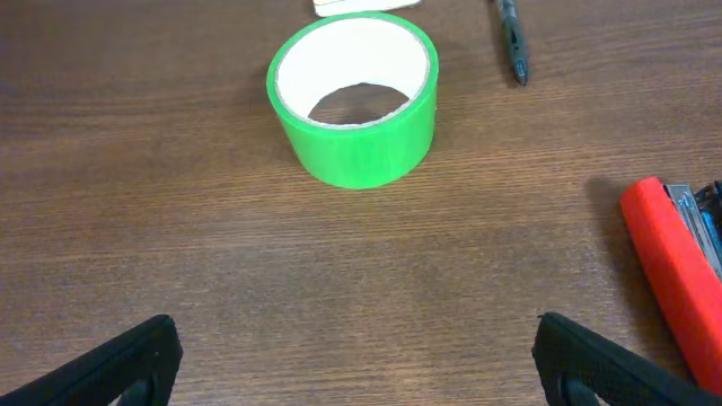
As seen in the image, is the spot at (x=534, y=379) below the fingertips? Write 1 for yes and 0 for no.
1
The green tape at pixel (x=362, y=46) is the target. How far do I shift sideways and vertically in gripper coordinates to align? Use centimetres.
right by 0.1 cm; up by 6.0 cm
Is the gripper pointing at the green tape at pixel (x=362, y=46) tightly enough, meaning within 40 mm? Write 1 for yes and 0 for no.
0
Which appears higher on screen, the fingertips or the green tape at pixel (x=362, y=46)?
the green tape at pixel (x=362, y=46)
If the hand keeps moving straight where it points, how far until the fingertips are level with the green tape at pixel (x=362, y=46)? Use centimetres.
17.0 cm
